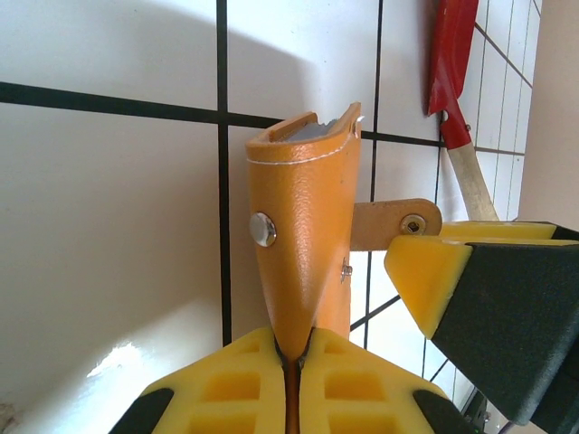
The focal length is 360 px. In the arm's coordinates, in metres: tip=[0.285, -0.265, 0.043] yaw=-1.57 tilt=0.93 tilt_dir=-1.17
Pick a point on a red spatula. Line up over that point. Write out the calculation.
Red spatula: at (457, 14)
Spot straight below the gripper: (209, 315)
Offset right in the image ≈ 0.180 m
Offset up in the image ≈ 0.142 m
Image right, in the arm's axes = (cos(yaw), sin(yaw)) = (cos(-1.57), sin(-1.57)) = (0.001, -1.000)
Image up, in the arm's axes = (-sin(yaw), cos(yaw)) = (1.000, 0.001)
Move = offset right × image right + offset up × image up = 0.180 × (0.001, -1.000) + 0.142 × (1.000, 0.001) = (0.142, -0.180) m
Goal = tip + move = (0.285, -0.265) + (0.142, -0.180) = (0.427, -0.445) m
Distance to move = √(0.142² + (-0.180)²) = 0.229 m
Lined up to begin with (within 0.02 m)? 0.229 ≥ 0.02, so no
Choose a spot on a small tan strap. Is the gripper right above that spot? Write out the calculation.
Small tan strap: at (378, 221)
Spot straight below the gripper: (209, 315)
Offset right in the image ≈ 0.064 m
Offset up in the image ≈ 0.026 m
Image right, in the arm's axes = (cos(yaw), sin(yaw)) = (cos(-1.57), sin(-1.57)) = (0.001, -1.000)
Image up, in the arm's axes = (-sin(yaw), cos(yaw)) = (1.000, 0.001)
Move = offset right × image right + offset up × image up = 0.064 × (0.001, -1.000) + 0.026 × (1.000, 0.001) = (0.026, -0.064) m
Goal = tip + move = (0.285, -0.265) + (0.026, -0.064) = (0.311, -0.329) m
Distance to move = √(0.026² + (-0.064)²) = 0.069 m
Lined up (within 0.02 m)? 0.069 ≥ 0.02, so no
